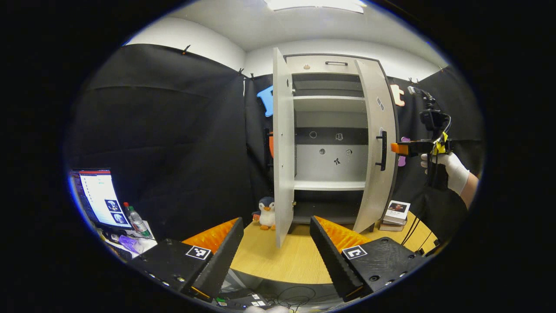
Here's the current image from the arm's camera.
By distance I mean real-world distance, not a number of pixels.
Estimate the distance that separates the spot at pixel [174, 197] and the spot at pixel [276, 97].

84.8 centimetres

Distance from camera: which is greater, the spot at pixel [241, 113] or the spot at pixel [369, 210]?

The spot at pixel [241, 113]

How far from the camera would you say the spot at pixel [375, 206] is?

45.4 centimetres

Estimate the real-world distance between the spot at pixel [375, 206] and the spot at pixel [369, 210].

5.9 centimetres

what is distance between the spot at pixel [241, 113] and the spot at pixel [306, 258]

125.3 centimetres

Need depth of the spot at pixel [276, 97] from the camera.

34.6 centimetres

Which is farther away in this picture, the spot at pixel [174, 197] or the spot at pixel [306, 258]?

The spot at pixel [174, 197]

